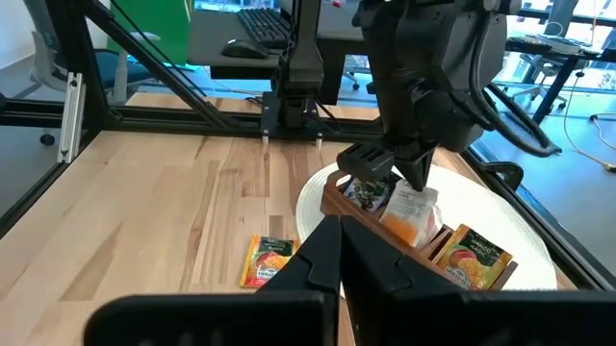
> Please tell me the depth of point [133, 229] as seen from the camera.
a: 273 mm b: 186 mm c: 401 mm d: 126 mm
c
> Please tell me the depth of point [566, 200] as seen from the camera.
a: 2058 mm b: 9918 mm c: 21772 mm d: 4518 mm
a
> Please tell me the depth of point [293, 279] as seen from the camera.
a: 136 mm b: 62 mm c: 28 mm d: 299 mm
b
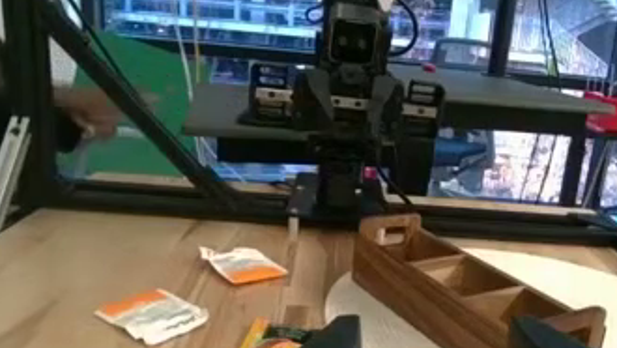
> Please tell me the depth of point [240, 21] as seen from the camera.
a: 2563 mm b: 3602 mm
b
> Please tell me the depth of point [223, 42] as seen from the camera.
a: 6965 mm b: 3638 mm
b
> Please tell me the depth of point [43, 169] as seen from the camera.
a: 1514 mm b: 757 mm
b
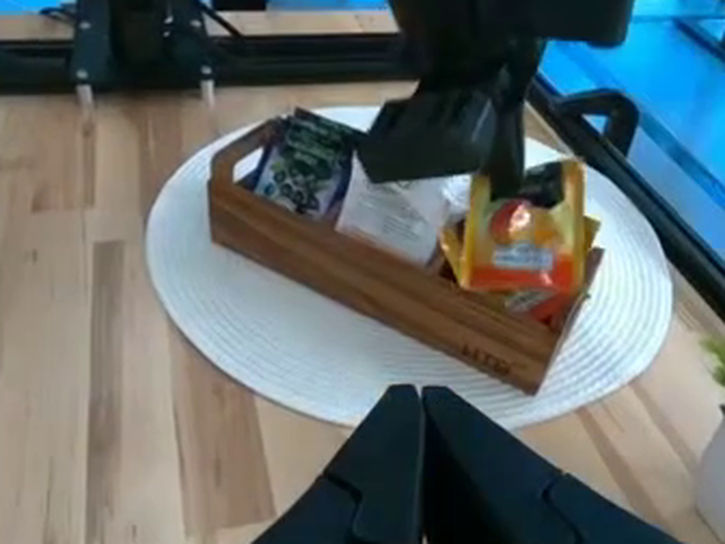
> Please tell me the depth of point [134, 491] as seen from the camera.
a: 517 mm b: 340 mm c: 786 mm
b
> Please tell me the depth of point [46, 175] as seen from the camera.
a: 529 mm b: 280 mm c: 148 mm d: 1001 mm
a
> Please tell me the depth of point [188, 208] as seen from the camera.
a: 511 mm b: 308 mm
a
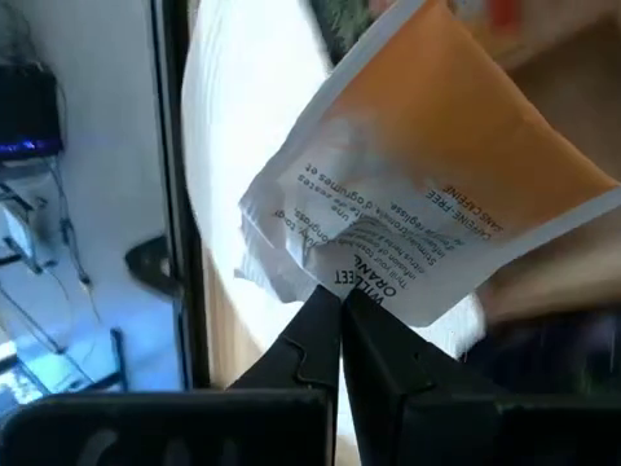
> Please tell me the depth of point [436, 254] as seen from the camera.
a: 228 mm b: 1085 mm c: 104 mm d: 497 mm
c
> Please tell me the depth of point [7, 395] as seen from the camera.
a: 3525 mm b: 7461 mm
a
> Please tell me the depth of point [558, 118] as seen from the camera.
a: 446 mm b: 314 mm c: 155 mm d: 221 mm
c
